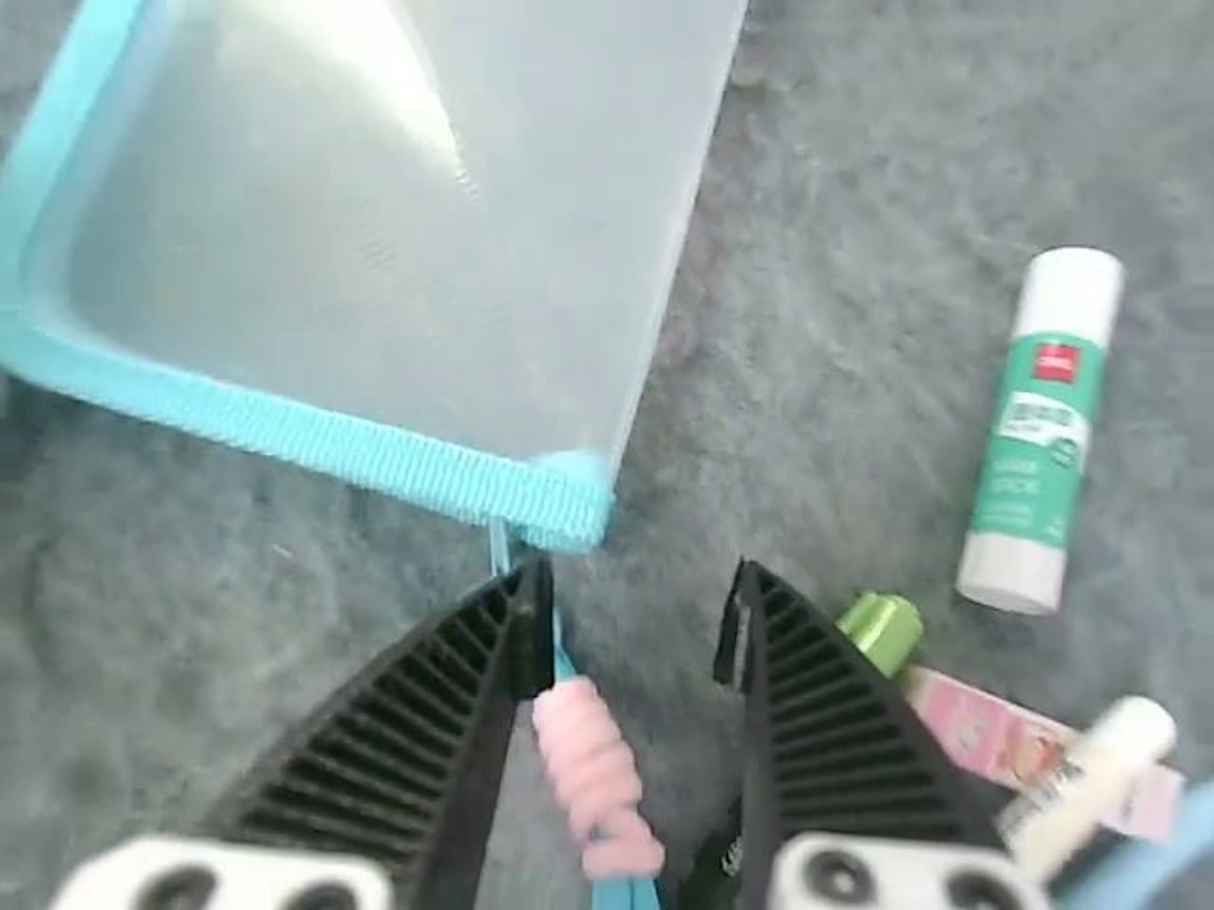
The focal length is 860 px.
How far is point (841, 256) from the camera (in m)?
0.204
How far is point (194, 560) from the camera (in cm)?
16.9
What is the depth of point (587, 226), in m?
0.197
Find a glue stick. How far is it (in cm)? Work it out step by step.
Location: (1034, 433)
Edges: (1004, 609), (1076, 248)
Span in the image = √((1076 − 1004)² + (609 − 248)²) = 368 px
Physical span ≈ 8.3 cm
Distance from the camera = focal length × physical span / span in the image = 860 × 8.3 / 368 = 19.4 cm
